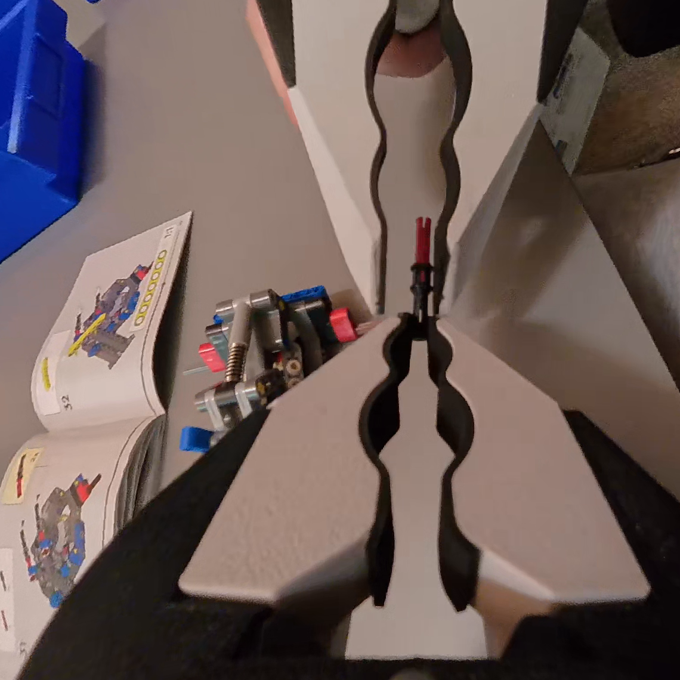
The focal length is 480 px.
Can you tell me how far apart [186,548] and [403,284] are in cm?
16.3

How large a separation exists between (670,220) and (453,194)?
160 mm

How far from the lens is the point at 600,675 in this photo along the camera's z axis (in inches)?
1.82

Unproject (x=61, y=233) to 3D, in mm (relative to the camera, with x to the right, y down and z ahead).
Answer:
(-209, -79, 420)

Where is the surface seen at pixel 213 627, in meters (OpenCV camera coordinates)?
(-0.015, 0.036, 0.061)

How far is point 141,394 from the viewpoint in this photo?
0.281m

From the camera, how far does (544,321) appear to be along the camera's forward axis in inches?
6.87

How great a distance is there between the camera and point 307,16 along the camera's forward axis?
129 mm

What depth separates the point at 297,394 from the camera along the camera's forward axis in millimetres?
103

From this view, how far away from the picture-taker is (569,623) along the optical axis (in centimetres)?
5.5

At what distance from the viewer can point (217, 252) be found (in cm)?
30.2

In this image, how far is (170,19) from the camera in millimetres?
442

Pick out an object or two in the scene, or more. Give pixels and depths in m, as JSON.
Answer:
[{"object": "partly built model", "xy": [271, 356], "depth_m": 0.208}, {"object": "bench", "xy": [190, 145], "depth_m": 0.360}, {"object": "joined black-and-red pin", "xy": [420, 257], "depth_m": 0.149}, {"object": "open booklet", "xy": [110, 331], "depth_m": 0.311}]
